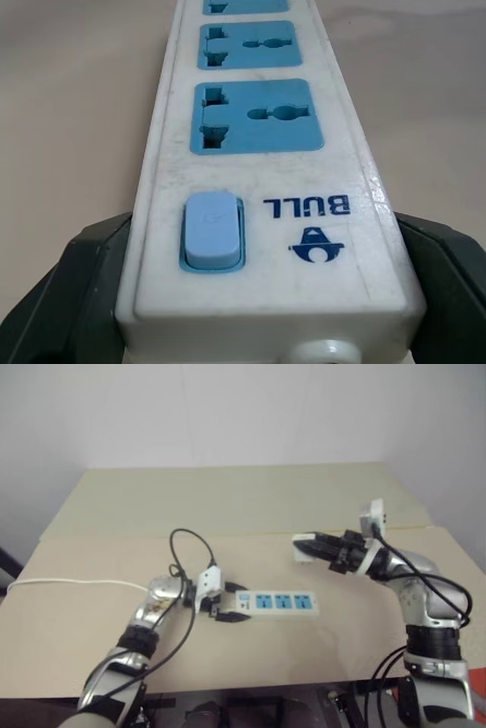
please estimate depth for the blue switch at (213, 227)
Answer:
about 8.2 cm
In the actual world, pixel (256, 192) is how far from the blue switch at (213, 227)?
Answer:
about 1.6 cm
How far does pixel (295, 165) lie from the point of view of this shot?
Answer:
about 10.0 cm
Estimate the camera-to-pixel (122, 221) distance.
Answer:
about 9.2 cm
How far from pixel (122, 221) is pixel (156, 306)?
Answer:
about 2.7 cm
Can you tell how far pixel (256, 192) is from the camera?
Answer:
about 9.4 cm
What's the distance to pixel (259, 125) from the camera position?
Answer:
about 11.2 cm
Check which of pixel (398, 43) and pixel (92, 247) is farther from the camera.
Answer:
pixel (398, 43)
